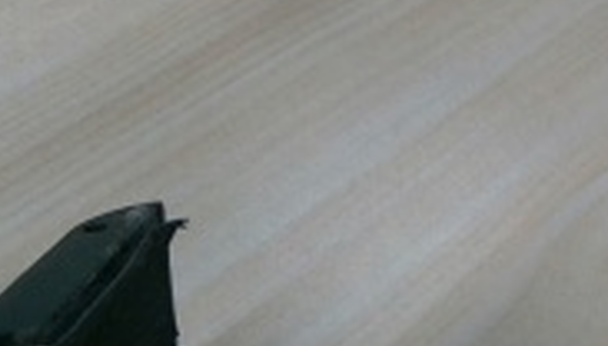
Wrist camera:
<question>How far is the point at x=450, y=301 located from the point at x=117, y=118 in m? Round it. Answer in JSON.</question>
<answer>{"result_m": 0.07}</answer>
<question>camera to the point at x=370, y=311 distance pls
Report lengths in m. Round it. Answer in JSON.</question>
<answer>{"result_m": 0.13}</answer>
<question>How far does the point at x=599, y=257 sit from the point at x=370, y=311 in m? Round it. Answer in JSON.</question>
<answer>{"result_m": 0.04}</answer>
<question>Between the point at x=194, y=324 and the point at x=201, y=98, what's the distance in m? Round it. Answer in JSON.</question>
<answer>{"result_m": 0.05}</answer>
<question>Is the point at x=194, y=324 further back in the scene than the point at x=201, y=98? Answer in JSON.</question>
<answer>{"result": false}</answer>
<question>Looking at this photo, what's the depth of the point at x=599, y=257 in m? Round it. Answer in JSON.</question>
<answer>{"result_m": 0.13}</answer>
